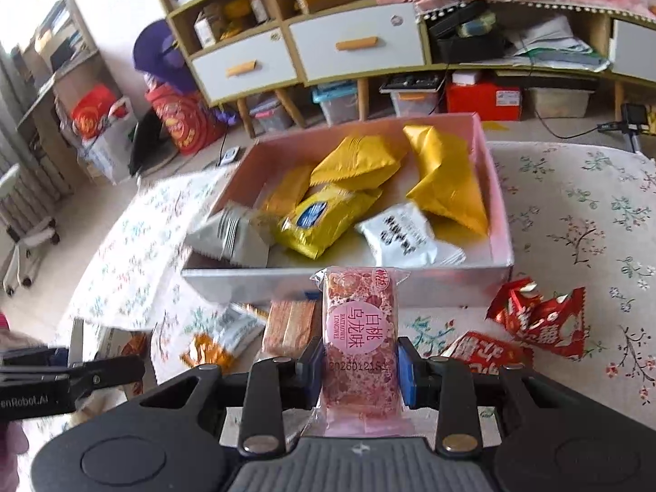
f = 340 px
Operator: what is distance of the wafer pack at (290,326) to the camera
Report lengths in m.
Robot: ~0.226 m
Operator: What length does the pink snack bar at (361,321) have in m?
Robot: ~0.060 m
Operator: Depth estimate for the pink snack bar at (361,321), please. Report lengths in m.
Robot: ~0.131 m
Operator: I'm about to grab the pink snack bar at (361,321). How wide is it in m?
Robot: ~0.028 m
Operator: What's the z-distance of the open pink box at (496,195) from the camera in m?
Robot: ~0.232 m
